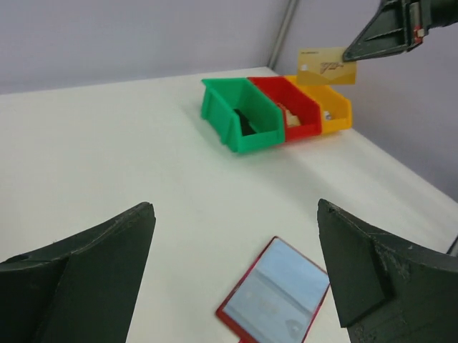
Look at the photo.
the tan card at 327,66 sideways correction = right 13 cm
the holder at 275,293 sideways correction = right 6 cm
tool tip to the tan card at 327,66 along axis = 30 cm
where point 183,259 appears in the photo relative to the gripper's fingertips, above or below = below
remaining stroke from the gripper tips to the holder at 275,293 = 3 cm
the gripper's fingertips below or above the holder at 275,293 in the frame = above
